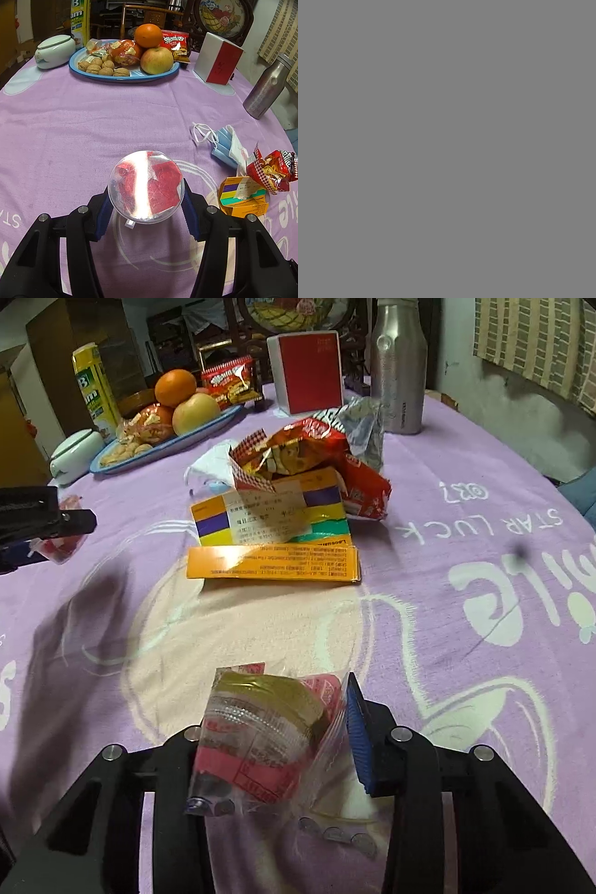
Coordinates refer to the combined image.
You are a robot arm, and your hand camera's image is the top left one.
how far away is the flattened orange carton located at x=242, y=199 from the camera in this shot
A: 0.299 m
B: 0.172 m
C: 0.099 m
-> B
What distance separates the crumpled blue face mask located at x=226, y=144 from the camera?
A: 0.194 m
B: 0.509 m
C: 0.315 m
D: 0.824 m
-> A
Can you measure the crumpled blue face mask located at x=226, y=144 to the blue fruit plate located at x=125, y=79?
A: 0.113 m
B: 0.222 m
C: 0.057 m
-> B
